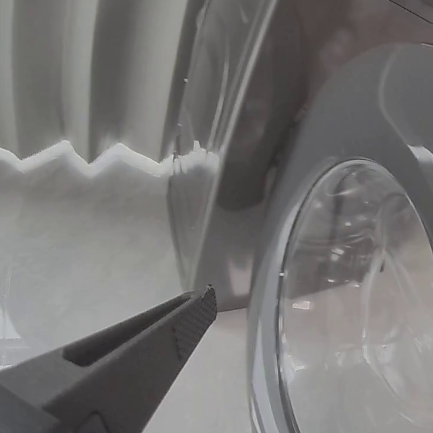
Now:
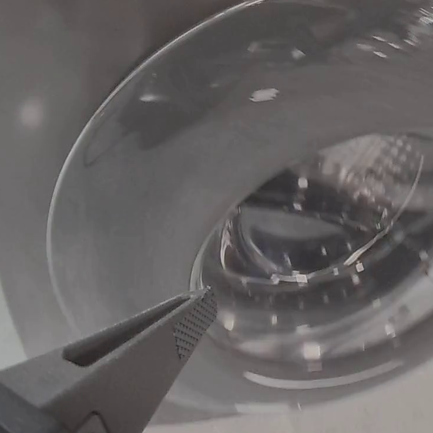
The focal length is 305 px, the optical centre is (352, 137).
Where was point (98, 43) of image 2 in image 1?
[301, 82]
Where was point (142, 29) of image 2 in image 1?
[318, 75]
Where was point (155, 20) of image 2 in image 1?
[323, 71]
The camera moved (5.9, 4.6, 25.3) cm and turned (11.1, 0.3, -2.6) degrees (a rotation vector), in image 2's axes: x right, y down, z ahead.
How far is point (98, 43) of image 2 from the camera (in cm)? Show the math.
Same point in image 1: (301, 82)
Lens distortion: too large to triangulate
Estimated depth ~ 11.5 cm
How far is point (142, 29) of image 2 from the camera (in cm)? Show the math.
Same point in image 1: (318, 75)
Lens distortion: too large to triangulate
Estimated depth ~ 12.4 cm
